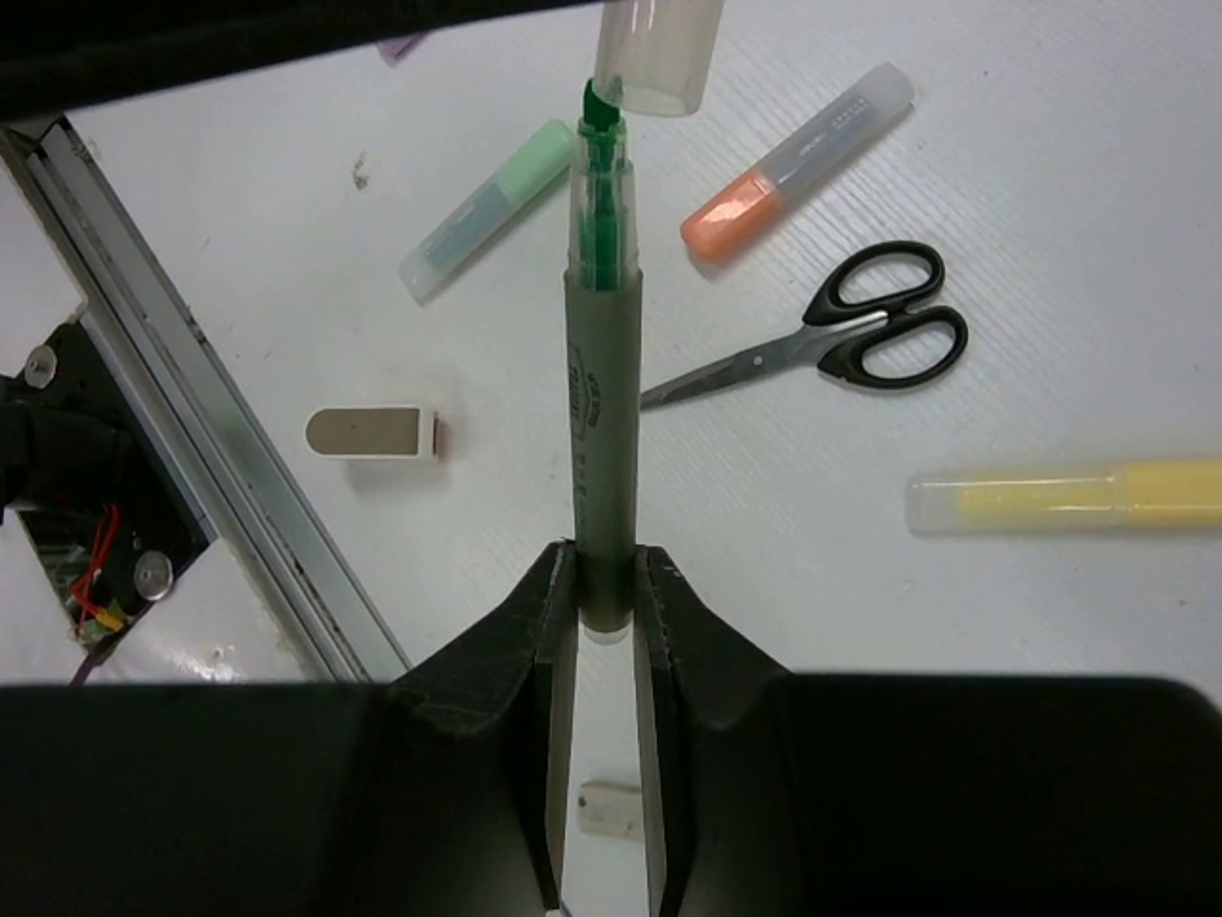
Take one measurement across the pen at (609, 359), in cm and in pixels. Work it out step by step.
True size ≈ 1.1 cm
Edge pixels: (568, 359), (640, 359)
Size in pixels = 640 − 568 = 72 px
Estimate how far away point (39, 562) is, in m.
0.484
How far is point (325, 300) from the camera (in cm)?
43.2
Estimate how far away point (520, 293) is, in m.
0.390
